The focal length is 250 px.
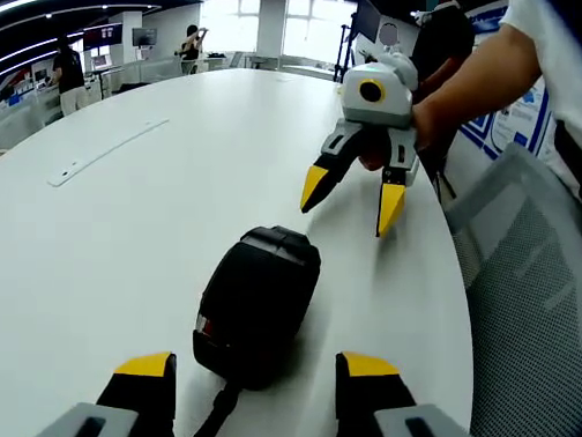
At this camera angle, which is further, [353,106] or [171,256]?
[353,106]

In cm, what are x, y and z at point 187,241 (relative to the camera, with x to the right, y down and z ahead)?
(-9.6, 2.0, 21.1)

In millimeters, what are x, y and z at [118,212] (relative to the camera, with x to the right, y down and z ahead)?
(-193, -12, 225)

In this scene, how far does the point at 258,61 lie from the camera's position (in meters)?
4.733

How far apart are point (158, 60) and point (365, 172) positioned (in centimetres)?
181.6

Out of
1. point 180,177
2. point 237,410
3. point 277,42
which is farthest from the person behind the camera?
point 277,42

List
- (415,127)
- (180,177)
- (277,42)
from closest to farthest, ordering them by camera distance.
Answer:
(415,127)
(180,177)
(277,42)

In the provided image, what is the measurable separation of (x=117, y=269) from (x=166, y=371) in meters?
0.140

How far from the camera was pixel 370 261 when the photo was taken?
23.1 centimetres

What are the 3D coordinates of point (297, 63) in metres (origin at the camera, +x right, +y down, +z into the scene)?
(0.220, -3.409, 4.552)

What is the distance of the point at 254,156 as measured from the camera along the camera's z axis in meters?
0.364

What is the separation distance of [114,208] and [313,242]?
227 millimetres

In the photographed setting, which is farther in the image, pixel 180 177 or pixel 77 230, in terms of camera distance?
pixel 180 177

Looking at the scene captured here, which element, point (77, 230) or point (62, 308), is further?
point (77, 230)

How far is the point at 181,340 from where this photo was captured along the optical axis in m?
0.139

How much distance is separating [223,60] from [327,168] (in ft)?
18.780

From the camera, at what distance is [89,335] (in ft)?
0.388

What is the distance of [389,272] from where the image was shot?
0.224 metres

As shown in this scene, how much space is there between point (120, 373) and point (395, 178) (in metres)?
0.241

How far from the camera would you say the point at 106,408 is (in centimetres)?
4.1

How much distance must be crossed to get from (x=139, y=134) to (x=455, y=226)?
24.02 inches

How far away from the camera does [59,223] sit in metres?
0.193

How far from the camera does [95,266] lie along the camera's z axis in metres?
0.166
